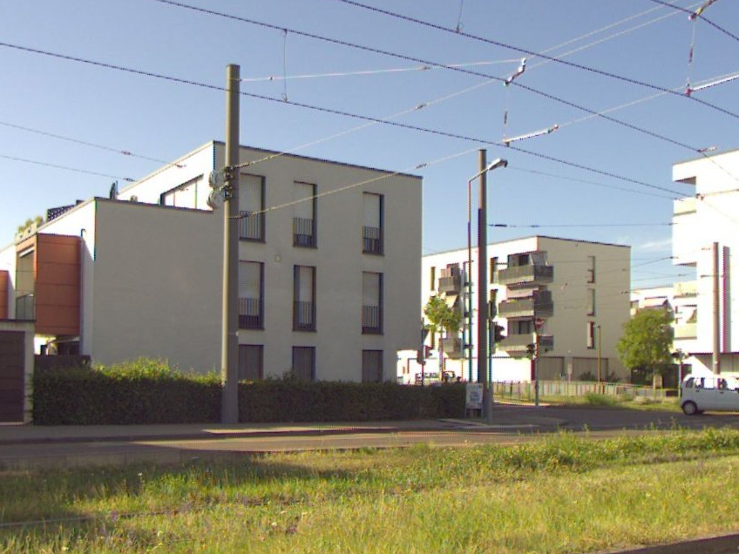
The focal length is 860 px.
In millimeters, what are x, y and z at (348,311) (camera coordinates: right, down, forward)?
(-886, 1236, 32402)

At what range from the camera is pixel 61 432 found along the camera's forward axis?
18366 millimetres

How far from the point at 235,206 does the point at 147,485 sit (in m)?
20.7

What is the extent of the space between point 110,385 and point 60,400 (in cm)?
141

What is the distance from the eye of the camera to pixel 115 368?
22.3m

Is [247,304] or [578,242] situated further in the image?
[578,242]

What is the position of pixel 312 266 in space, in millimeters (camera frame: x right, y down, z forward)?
(-2147, -374, 31447)

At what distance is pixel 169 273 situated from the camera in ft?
90.9

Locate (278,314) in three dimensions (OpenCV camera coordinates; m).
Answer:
(-3.27, 1.25, 30.39)

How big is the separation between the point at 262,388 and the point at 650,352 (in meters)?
50.0

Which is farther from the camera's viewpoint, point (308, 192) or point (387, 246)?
point (387, 246)

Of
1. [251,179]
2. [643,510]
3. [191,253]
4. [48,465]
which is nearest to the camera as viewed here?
[643,510]

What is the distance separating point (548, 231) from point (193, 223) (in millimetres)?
55615

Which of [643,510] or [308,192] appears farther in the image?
[308,192]

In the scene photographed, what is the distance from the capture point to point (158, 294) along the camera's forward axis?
27.3 metres

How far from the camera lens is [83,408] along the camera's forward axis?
70.8 ft

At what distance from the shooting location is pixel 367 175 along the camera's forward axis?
3349 cm

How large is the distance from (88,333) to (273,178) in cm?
878

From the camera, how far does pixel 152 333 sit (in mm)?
27105

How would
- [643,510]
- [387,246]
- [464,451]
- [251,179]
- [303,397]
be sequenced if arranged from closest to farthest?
[643,510]
[464,451]
[303,397]
[251,179]
[387,246]

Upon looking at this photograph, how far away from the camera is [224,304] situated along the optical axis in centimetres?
2420

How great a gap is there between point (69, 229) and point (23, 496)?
767 inches

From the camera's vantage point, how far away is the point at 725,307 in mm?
62598
